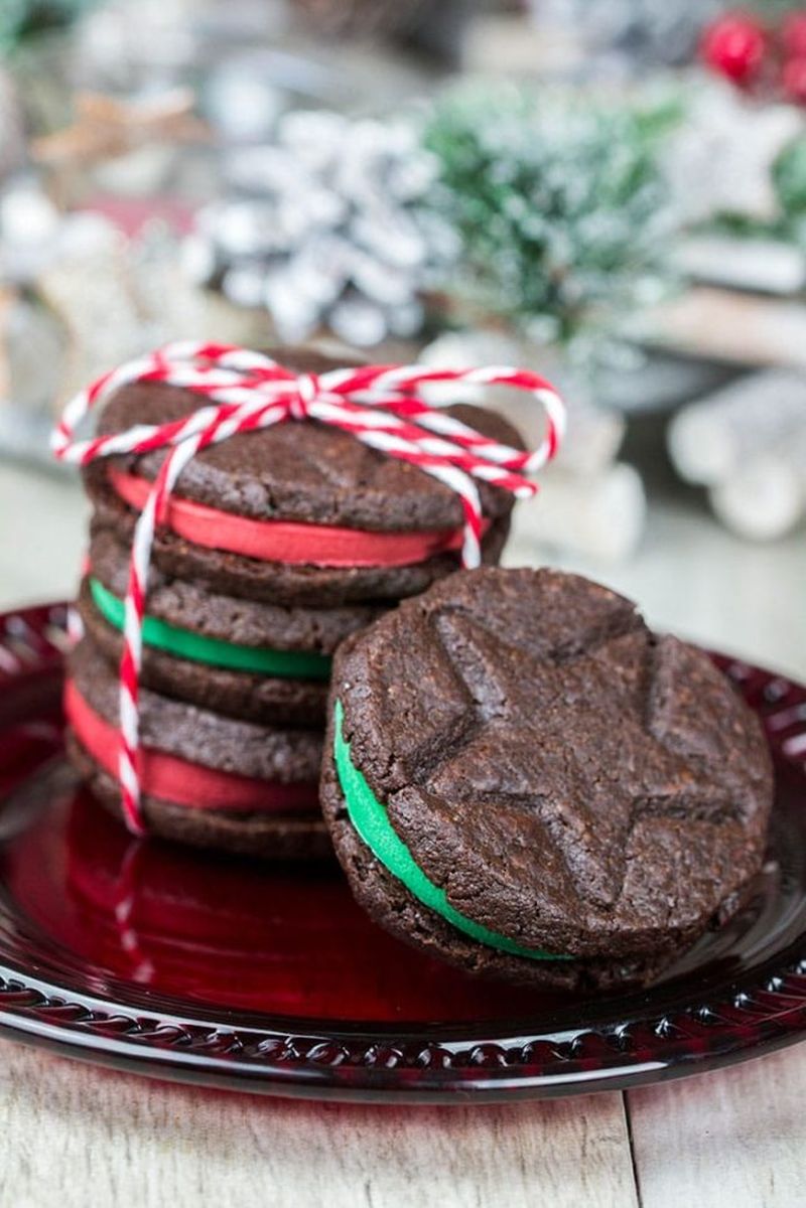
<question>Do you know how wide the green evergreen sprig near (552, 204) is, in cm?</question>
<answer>5.5</answer>
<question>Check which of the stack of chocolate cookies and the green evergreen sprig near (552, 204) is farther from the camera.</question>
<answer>green evergreen sprig</answer>
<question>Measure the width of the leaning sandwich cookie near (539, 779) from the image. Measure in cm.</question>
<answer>5.8</answer>
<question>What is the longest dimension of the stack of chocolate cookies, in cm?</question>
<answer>6.9</answer>
